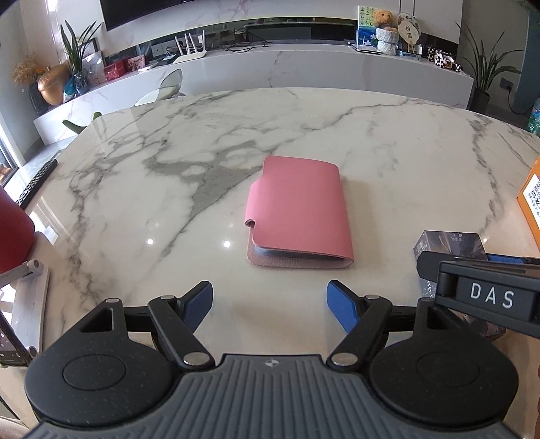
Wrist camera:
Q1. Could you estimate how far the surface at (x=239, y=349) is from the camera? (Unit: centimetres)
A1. The depth is 14.0 centimetres.

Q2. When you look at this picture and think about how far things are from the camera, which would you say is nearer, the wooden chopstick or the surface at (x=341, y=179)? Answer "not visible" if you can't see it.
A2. not visible

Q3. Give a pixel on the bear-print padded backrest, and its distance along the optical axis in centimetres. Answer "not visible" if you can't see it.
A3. not visible

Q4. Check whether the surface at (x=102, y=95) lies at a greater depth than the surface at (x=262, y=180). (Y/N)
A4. Y

